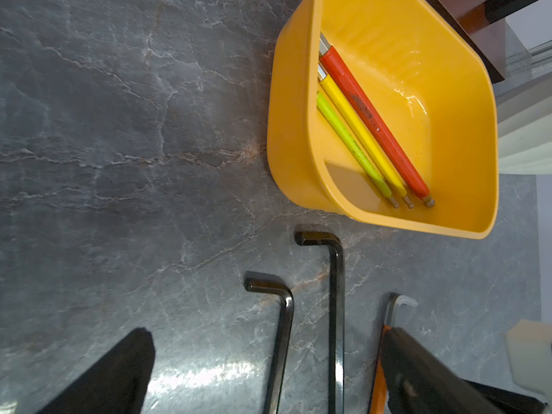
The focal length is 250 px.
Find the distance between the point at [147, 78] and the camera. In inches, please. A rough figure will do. ~6 in
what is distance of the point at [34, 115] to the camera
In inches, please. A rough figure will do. ~5 in
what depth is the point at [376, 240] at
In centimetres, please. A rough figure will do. ~26 cm
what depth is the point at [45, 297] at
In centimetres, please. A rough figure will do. ~12 cm
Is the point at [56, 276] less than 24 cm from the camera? Yes
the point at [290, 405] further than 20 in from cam No
